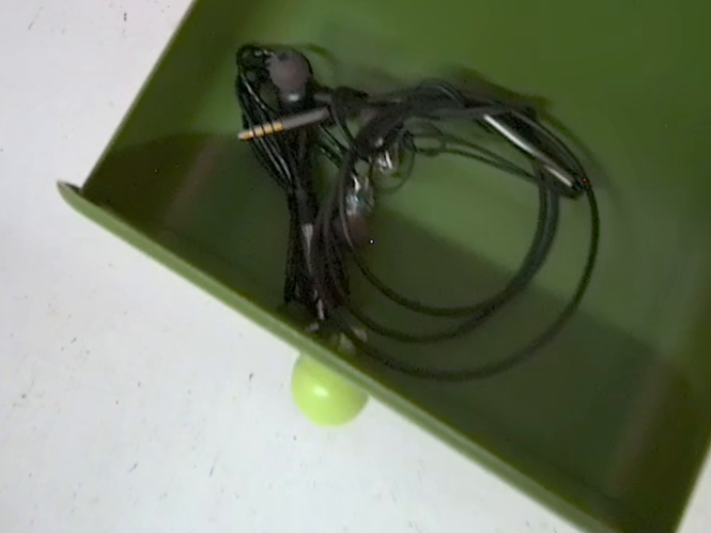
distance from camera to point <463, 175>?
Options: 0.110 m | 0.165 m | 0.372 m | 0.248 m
0.248 m
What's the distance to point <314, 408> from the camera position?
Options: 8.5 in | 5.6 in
8.5 in
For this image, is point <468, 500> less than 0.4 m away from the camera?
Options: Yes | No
Yes
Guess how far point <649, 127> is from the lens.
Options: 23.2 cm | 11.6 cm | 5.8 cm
23.2 cm
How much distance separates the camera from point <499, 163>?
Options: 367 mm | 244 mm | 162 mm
244 mm
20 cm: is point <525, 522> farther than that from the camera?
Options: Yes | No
Yes
